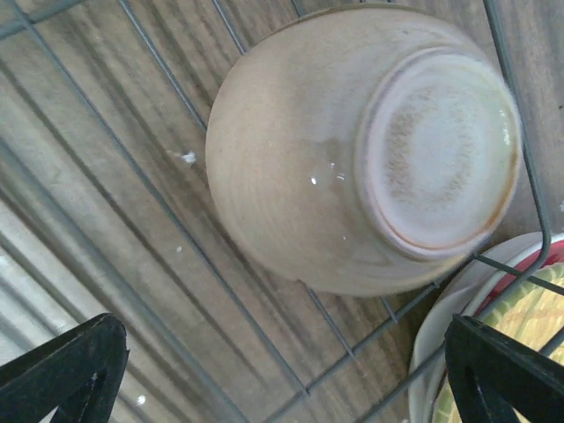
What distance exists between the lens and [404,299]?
212 millimetres

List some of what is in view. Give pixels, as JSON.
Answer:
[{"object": "small cream bowl", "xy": [352, 150]}]

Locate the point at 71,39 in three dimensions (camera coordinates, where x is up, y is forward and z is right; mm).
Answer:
(66, 130, -80)

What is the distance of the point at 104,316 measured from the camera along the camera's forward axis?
0.09 metres

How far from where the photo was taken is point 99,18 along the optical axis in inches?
5.20

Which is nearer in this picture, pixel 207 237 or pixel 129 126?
pixel 129 126

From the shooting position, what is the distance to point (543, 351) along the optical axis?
141 mm

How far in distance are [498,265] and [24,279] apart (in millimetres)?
233

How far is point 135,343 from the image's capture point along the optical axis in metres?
0.16

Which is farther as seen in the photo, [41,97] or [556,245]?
[556,245]

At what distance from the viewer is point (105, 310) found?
0.15 metres

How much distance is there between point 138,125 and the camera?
14.4 centimetres

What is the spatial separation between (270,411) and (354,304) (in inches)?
3.03

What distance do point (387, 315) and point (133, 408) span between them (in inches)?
5.84

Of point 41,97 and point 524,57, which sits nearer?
point 41,97

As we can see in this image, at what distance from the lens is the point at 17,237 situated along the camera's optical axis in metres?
0.14

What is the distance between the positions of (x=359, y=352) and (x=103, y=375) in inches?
6.37

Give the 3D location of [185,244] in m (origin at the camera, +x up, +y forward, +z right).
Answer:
(-0.015, 0.160, -0.044)
